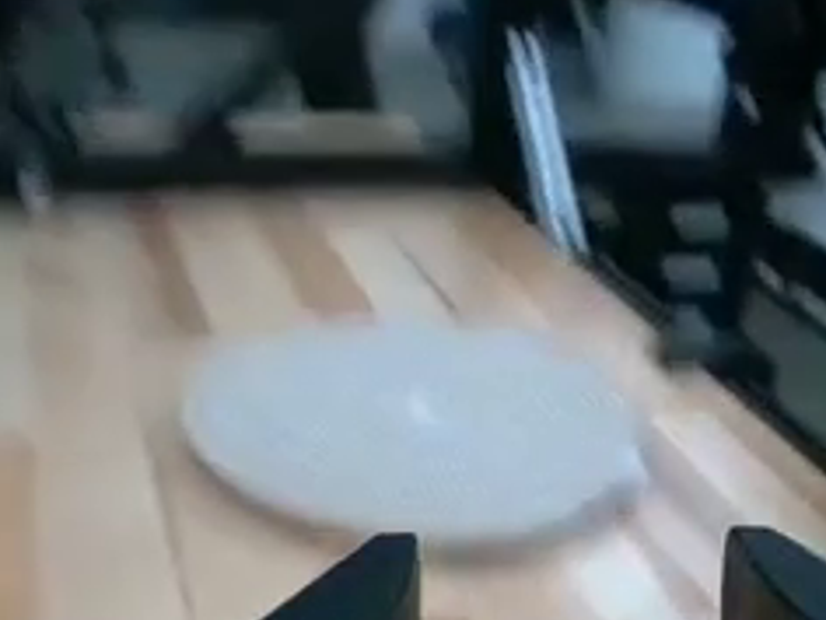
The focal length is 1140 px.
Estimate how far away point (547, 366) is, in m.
0.549
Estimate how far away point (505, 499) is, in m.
0.439
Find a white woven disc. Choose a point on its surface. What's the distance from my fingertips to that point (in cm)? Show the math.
Where the fingertips would meet: at (583, 587), depth ≈ 11.0 cm
White woven disc: at (442, 432), depth ≈ 48.0 cm
Ahead = object depth - fingertip depth = 48.0 - 11.0 = 37.0 cm
Right of the fingertips ≈ -2.5 cm
Down from the fingertips ≈ -0.1 cm
Total distance = √(ahead² + right² + down²) = √(37.0² + (-2.5)² + (-0.1)²) = 37.1 cm
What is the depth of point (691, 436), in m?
0.516
